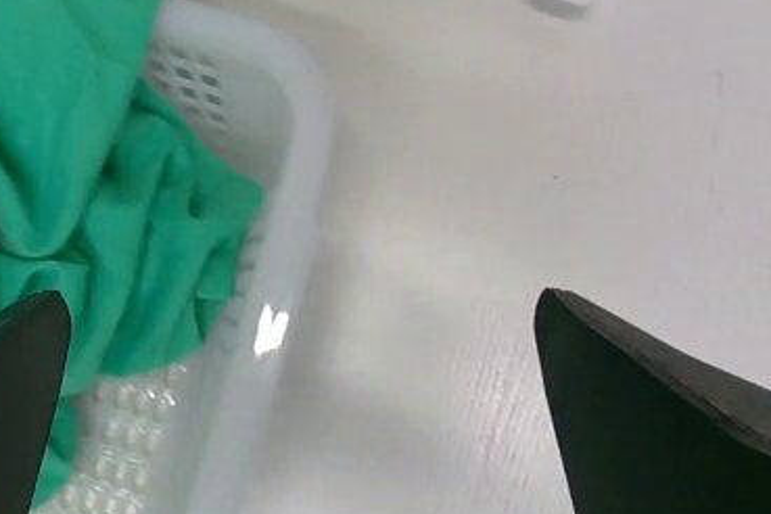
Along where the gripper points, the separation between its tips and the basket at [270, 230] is 8 cm.
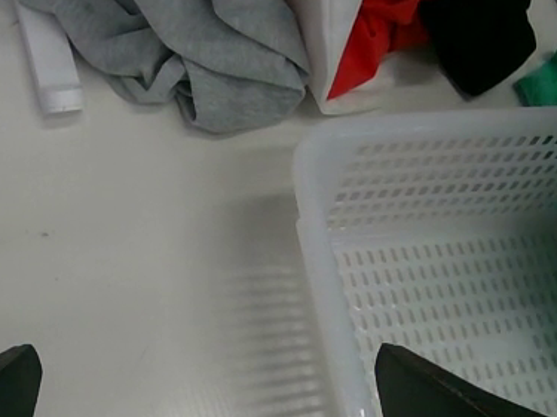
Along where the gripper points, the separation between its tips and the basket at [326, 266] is 12 cm.
